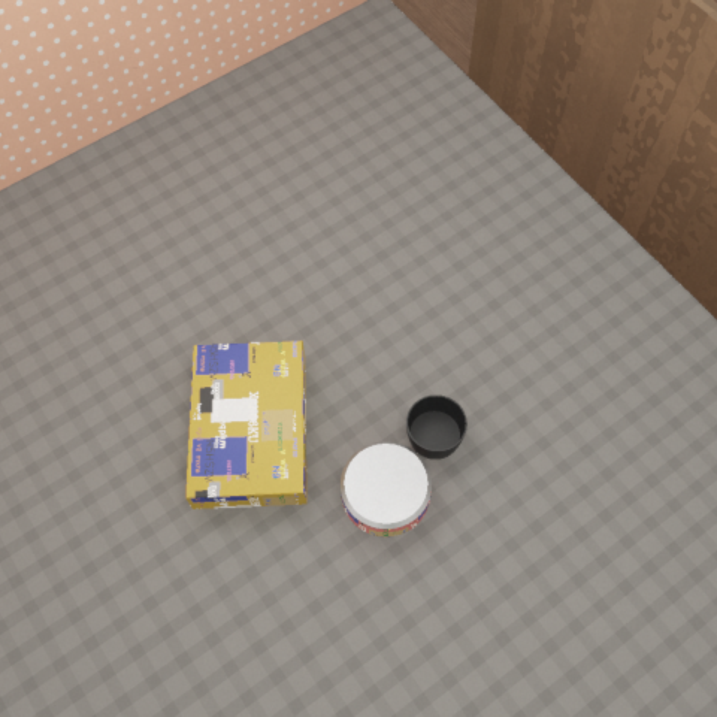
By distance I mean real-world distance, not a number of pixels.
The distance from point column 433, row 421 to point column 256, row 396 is 7 inches.
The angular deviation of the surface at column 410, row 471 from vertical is 90 degrees.
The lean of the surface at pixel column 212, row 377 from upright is 90 degrees.
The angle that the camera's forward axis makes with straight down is 27 degrees.
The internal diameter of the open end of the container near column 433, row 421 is 2 inches.
